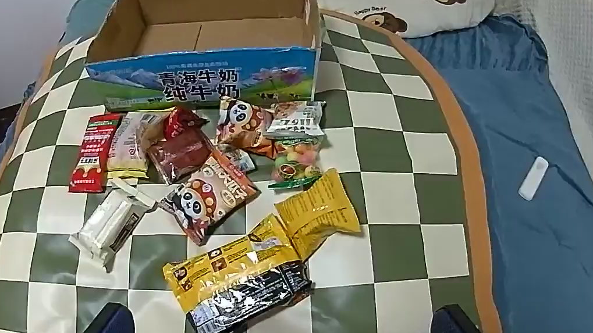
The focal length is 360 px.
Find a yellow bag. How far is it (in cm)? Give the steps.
Location: (316, 213)
Endpoints: (285, 229), (350, 199)
Apparent size = √((350 − 285)² + (229 − 199)²) = 72 px
Real size ≈ 9.8 cm
Distance from the camera = focal length × real size ÷ apparent size = 360 × 9.8 ÷ 72 = 49.0 cm
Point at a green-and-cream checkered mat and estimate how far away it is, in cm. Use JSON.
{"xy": [377, 262], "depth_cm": 48.6}
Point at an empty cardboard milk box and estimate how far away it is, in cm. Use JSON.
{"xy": [209, 77], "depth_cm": 50.0}
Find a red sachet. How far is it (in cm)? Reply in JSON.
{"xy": [92, 155], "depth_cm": 53.7}
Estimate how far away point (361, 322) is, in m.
0.461
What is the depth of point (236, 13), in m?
0.637
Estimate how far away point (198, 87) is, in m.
0.521
